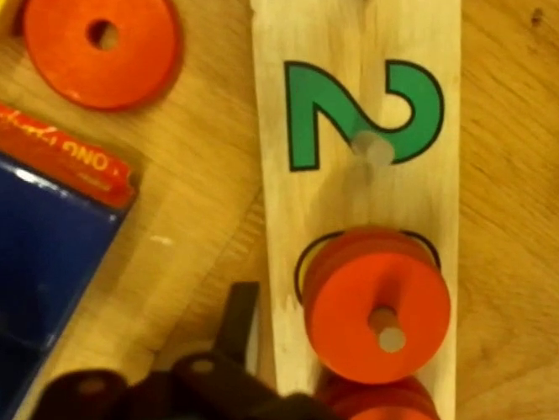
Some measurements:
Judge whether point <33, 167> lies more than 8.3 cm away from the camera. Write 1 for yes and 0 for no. 1
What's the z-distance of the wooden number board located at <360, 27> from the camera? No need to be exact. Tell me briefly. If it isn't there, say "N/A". Somewhere near 16 cm.
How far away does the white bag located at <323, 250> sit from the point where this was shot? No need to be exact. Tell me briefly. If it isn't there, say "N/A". N/A
